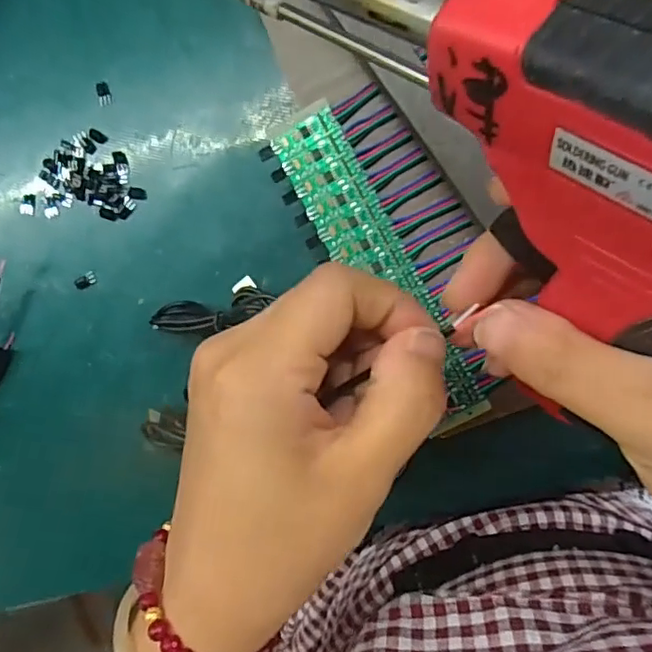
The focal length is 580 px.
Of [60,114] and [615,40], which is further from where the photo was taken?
[60,114]

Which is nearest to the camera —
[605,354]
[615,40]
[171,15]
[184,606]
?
[615,40]

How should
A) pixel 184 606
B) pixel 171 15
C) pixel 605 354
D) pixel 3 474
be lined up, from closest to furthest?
pixel 605 354, pixel 184 606, pixel 171 15, pixel 3 474

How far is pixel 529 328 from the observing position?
16.6 centimetres

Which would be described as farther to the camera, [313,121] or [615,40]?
[313,121]

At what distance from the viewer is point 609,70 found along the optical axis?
101 mm

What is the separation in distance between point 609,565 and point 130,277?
0.290 metres

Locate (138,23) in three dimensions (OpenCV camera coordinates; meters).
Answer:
(-0.101, -0.164, 0.313)

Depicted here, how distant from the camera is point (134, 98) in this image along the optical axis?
319 mm

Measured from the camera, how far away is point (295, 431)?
15.8 cm

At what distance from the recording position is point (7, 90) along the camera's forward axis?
32.8 centimetres

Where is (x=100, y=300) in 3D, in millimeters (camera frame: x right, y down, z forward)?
(-128, -14, 329)

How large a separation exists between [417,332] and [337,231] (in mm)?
118

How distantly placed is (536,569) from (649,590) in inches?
1.92

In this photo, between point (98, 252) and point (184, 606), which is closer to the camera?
point (184, 606)

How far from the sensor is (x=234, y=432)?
155 mm

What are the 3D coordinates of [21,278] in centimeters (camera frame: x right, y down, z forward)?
(-17.8, -2.8, 34.0)

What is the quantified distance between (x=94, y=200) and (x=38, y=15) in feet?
0.354

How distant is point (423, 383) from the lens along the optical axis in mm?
165

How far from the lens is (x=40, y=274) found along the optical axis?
0.338 m

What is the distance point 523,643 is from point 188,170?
27.5 centimetres

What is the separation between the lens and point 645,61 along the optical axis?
100 millimetres
